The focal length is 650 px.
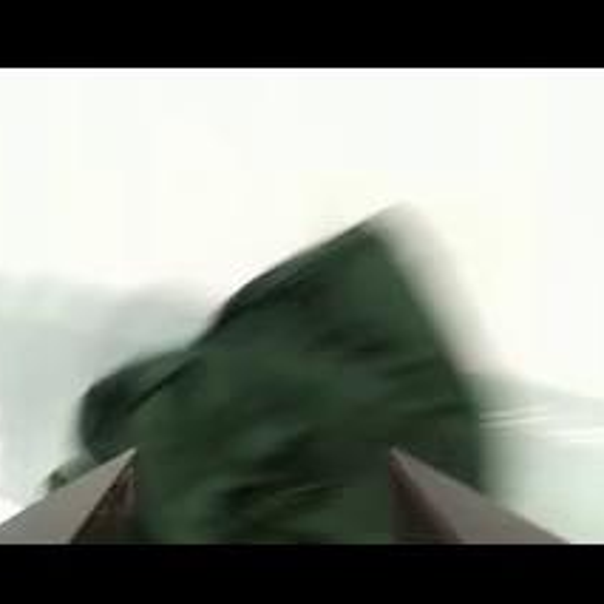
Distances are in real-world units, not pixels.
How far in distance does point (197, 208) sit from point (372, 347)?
5.00 inches

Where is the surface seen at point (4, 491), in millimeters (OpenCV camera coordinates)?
(-211, 134, 441)

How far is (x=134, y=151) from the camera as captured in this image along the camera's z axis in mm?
383

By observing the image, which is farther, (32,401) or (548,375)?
(32,401)

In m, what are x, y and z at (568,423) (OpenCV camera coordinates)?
(0.121, 0.056, 0.304)

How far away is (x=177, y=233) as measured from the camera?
0.37 metres

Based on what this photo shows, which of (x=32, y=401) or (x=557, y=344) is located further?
(x=32, y=401)

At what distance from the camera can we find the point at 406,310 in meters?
0.33

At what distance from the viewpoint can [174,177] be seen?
1.225 ft

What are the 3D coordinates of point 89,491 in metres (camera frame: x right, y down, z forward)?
(-0.052, 0.047, 0.154)

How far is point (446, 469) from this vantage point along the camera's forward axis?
1.060ft

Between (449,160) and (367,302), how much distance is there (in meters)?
0.08

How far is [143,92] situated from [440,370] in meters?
0.23

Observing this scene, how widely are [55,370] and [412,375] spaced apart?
236mm

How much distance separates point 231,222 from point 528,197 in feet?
0.49

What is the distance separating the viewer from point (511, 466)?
0.31 metres

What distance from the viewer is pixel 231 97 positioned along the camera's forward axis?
35.6 cm

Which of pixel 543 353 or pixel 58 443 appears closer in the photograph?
pixel 543 353

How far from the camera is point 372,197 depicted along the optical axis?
1.082ft

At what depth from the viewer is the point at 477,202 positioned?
0.31 meters

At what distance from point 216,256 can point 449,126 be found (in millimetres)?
138
